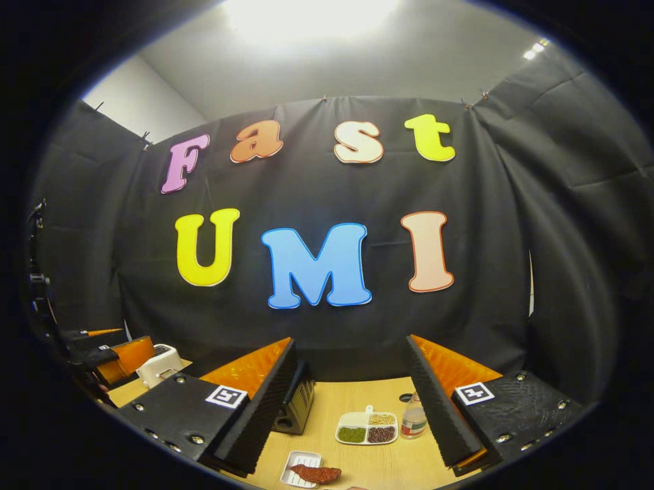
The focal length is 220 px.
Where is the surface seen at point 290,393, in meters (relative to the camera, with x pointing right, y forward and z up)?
(-0.094, 0.389, -0.386)

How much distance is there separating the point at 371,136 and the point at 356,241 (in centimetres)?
48.4

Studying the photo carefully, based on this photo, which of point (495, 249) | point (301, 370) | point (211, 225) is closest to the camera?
point (301, 370)

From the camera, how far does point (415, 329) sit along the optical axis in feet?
2.129

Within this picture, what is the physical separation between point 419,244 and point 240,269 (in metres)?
0.628

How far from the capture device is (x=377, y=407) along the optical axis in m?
0.460

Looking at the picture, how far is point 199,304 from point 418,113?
1309 mm

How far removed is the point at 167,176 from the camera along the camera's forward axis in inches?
30.97

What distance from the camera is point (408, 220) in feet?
2.286

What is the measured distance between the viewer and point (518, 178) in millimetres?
563

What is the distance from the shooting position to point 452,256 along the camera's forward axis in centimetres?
66.4

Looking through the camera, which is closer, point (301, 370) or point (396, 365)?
point (301, 370)

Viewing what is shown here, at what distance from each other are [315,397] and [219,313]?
48.4cm

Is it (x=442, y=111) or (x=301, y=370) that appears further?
(x=442, y=111)

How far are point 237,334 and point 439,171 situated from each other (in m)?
1.038

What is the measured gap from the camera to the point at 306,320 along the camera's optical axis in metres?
0.697

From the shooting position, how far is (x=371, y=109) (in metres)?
0.778

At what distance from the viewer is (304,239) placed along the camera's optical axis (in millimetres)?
722

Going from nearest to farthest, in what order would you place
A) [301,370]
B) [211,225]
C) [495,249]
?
[301,370], [495,249], [211,225]

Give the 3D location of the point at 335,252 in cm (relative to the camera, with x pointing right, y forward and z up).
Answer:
(2.7, 70.9, -2.9)

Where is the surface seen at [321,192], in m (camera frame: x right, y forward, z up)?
(-0.022, 0.737, 0.204)

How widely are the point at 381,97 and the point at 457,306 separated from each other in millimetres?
1077
